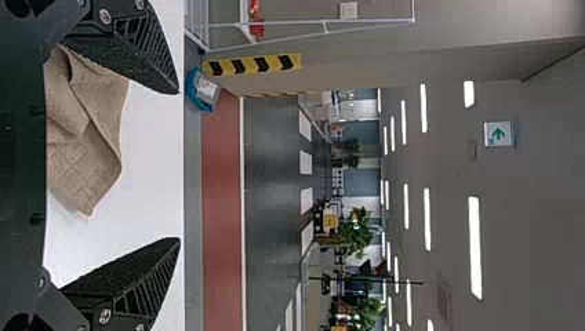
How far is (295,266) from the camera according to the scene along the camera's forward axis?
6095 millimetres

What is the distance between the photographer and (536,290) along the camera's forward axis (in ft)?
8.385

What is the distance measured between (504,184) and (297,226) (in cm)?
417.3

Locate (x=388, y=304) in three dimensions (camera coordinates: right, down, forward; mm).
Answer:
(3181, 4874, 10376)

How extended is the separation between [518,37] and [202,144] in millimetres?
2333

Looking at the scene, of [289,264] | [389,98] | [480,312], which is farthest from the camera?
[389,98]

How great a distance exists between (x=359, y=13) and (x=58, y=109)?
86.83 inches

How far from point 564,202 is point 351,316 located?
9721mm

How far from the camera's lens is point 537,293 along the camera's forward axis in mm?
2542

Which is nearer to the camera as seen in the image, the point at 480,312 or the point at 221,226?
the point at 221,226

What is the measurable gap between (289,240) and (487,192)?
3.353m

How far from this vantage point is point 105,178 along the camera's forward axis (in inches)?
17.16

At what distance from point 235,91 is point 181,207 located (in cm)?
243.6

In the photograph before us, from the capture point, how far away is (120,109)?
44.9 centimetres

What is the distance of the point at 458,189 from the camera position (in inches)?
173.41

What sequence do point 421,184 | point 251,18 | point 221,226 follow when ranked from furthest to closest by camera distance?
point 421,184
point 221,226
point 251,18

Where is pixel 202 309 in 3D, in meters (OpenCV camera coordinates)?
(-0.731, 1.121, 2.294)

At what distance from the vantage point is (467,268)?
4.152 m

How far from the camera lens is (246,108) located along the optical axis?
342.2 centimetres

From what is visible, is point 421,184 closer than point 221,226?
No

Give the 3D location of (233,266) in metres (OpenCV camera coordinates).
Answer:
(-0.621, 1.010, 2.942)

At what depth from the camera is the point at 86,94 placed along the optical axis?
40.1 cm

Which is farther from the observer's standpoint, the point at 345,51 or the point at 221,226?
the point at 221,226
